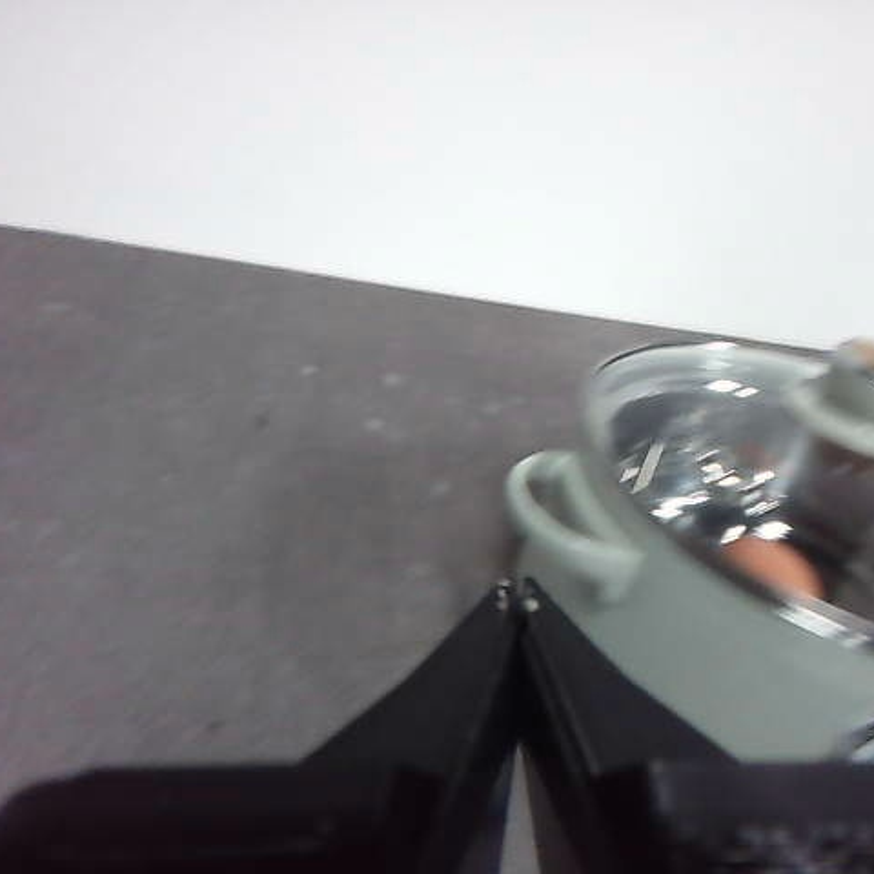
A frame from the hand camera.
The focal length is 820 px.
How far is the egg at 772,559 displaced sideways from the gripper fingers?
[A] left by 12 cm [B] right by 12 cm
B
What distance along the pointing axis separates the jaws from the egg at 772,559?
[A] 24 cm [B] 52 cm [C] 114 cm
A
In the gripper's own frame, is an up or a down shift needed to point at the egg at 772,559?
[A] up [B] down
B
